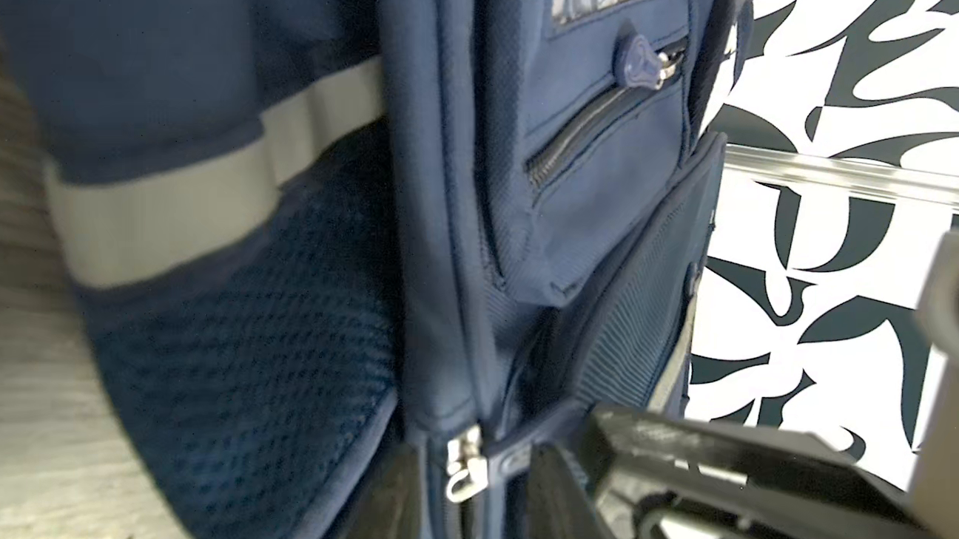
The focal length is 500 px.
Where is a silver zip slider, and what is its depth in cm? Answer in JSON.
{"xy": [465, 465], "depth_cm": 11.5}
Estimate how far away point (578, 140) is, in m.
0.123
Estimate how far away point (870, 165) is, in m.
0.698
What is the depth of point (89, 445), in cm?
9.4
